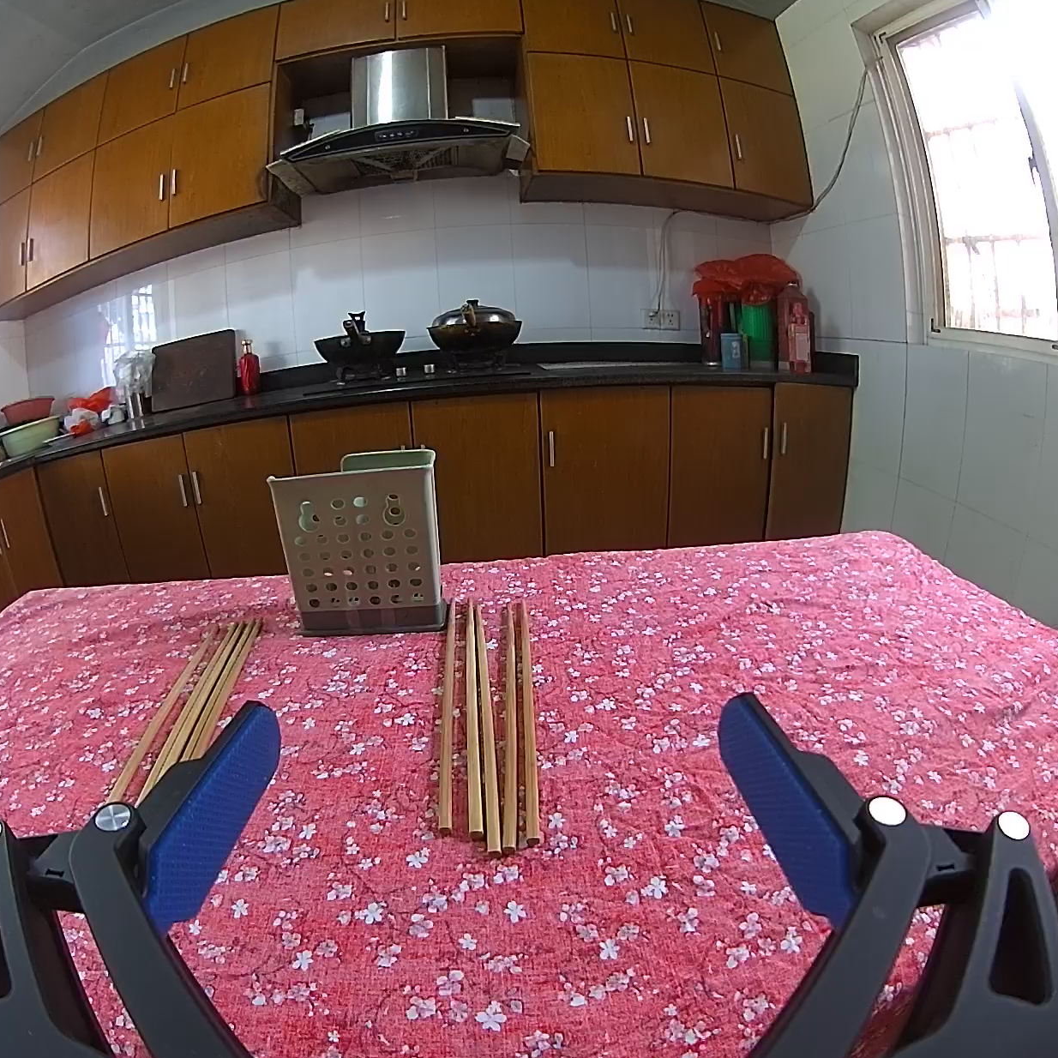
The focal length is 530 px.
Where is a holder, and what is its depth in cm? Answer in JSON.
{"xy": [364, 546], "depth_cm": 42.3}
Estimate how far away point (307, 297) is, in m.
1.893
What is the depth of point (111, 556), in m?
1.607
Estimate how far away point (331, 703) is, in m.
0.354
